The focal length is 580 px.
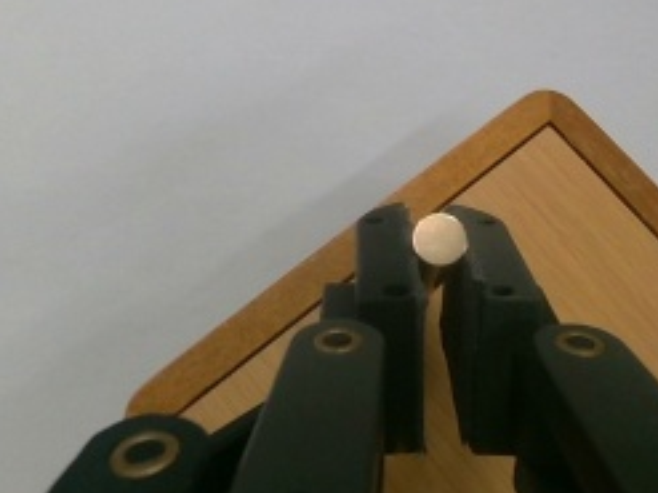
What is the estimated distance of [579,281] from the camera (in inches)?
6.17

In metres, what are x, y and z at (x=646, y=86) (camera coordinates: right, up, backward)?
(0.119, 0.060, -0.208)

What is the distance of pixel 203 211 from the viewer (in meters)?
0.18

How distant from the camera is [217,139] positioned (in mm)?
193

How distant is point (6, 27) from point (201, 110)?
0.08 m

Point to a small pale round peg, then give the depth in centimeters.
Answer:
(438, 235), 10.2 centimeters

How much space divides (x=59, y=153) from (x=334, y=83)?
0.09 m

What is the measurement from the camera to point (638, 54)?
0.707 ft

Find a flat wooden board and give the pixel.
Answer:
(635, 297)

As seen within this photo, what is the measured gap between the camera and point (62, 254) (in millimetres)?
172

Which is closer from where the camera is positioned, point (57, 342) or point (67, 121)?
point (57, 342)

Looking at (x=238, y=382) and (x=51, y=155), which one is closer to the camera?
(x=238, y=382)

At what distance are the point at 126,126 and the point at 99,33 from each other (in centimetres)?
4.4

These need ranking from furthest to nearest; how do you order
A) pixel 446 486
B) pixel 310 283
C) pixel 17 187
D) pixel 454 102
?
pixel 454 102 → pixel 17 187 → pixel 310 283 → pixel 446 486

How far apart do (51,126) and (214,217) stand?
0.06 m

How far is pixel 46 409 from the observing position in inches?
5.95

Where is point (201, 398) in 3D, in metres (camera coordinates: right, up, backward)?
(-0.029, -0.035, -0.137)

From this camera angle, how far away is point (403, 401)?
0.08 m

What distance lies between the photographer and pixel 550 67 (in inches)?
8.32
